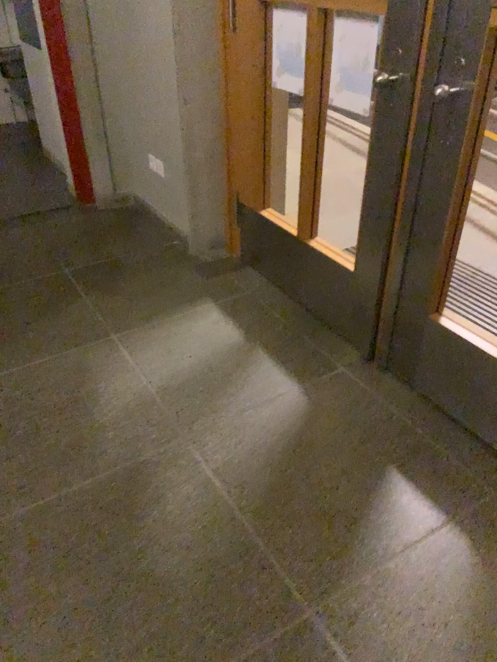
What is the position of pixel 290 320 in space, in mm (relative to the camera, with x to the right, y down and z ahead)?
(185, -14, 2410)

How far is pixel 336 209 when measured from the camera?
356 centimetres

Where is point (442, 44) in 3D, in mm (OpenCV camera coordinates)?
(519, -744, 1469)

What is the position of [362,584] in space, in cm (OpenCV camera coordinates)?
(29, 66, 140)

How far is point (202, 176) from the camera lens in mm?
2752

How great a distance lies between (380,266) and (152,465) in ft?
3.40

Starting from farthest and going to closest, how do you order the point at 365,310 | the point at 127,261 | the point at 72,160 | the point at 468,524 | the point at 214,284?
the point at 72,160
the point at 127,261
the point at 214,284
the point at 365,310
the point at 468,524

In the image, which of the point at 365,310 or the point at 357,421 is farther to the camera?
the point at 365,310

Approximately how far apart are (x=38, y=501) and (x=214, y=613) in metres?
0.64

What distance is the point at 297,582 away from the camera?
1415mm

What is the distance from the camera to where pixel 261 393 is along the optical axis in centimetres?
203

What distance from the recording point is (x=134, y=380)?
6.85ft

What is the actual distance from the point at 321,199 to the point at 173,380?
2068 mm

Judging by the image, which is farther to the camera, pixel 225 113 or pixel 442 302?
pixel 225 113

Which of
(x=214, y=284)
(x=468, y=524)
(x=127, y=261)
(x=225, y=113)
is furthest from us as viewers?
(x=127, y=261)

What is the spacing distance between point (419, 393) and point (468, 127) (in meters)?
0.92

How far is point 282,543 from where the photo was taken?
1511 millimetres

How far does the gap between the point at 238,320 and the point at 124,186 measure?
5.28 ft

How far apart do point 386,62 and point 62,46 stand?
203cm

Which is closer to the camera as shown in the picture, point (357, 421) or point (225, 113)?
point (357, 421)

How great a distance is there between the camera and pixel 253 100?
7.60ft

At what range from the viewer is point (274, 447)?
1.80 meters

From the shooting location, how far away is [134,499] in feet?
5.38
